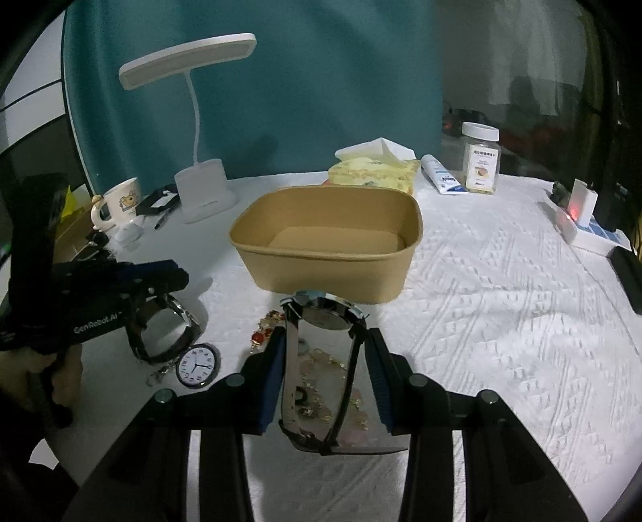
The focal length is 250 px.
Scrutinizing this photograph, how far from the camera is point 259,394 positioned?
0.07m

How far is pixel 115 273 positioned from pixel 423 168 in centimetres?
48.0

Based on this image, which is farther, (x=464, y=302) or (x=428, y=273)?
(x=428, y=273)

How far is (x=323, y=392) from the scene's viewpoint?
0.15 m

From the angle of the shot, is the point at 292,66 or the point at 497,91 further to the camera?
the point at 497,91

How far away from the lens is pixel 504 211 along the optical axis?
29.0 centimetres

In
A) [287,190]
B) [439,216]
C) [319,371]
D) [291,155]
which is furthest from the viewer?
[291,155]

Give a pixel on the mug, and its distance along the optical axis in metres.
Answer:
(120, 205), 0.387 metres

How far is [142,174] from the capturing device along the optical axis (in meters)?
0.49

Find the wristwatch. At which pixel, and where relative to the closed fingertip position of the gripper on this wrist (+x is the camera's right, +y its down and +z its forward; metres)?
(321, 361), offset (-0.003, 0.030, 0.036)

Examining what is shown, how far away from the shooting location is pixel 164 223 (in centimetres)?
37.9

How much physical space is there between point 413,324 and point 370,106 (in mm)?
352

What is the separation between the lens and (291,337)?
0.11m

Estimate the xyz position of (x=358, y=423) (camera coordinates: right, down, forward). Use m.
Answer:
(0.021, 0.095, 0.128)

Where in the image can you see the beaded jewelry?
(263, 335)

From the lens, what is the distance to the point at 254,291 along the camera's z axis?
0.752ft

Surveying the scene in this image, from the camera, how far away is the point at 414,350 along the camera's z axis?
0.533 ft

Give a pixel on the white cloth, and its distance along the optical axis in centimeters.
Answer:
[502, 301], 17.7 centimeters

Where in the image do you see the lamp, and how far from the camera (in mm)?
(201,189), 374 mm

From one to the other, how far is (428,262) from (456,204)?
6.01 inches

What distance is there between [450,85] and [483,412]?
3.691 ft

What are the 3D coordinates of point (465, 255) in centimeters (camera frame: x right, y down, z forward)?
(15.0, -1.3, 23.0)

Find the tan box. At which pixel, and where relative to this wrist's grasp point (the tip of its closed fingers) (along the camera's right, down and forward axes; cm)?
(325,241), offset (0.0, -6.6, 13.7)
